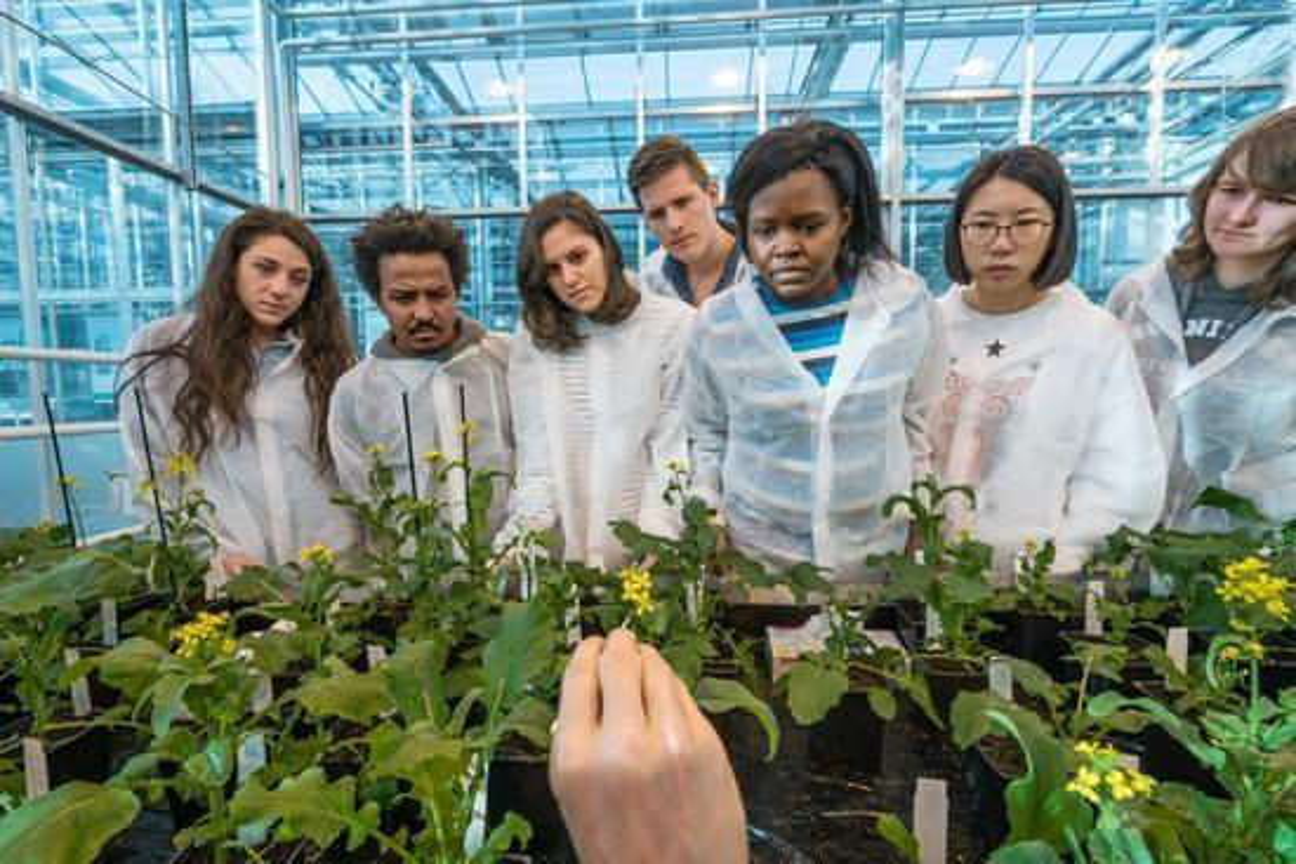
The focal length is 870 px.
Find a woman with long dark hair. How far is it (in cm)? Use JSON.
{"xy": [811, 361], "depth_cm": 132.9}
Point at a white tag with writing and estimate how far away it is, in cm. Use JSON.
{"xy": [246, 771], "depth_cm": 85.7}
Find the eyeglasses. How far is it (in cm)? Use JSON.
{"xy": [1014, 231], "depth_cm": 129.9}
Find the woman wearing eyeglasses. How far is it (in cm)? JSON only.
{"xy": [1035, 377], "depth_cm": 140.2}
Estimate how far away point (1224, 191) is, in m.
1.349
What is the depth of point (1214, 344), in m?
1.438
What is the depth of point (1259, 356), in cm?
139.1
